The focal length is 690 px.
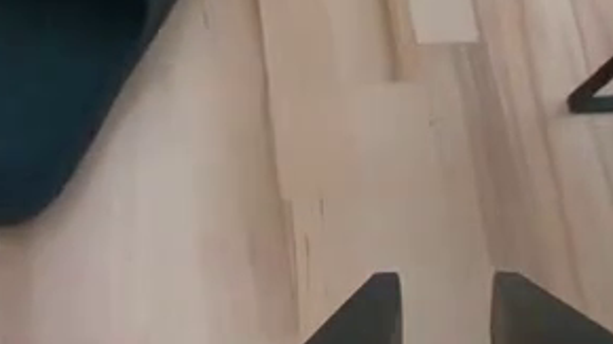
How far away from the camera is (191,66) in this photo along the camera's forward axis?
396 millimetres

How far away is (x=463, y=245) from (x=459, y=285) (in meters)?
0.023

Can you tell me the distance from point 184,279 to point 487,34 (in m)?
0.236

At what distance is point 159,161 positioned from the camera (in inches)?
14.79

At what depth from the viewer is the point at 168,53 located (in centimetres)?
39.8

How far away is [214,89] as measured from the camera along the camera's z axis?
39.3cm

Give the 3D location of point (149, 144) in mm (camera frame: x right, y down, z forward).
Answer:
(-82, -15, 378)

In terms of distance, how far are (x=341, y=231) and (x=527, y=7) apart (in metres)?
0.199

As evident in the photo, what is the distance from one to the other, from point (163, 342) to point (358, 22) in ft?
0.704

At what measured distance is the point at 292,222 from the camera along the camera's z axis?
0.372 m

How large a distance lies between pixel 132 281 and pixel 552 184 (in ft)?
0.789

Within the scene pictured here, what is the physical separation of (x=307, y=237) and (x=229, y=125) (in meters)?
0.076

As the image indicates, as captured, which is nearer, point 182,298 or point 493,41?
point 182,298

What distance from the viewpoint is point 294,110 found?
15.50 inches

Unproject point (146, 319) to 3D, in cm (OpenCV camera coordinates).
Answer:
(-7.7, 7.3, 34.8)

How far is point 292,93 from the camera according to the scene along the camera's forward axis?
39.8 cm

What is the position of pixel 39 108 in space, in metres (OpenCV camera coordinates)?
(-0.128, -0.031, 0.351)

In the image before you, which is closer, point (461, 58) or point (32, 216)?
point (32, 216)

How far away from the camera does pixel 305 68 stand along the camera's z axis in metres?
0.404

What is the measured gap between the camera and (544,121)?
40.9cm

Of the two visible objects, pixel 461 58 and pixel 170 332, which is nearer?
pixel 170 332
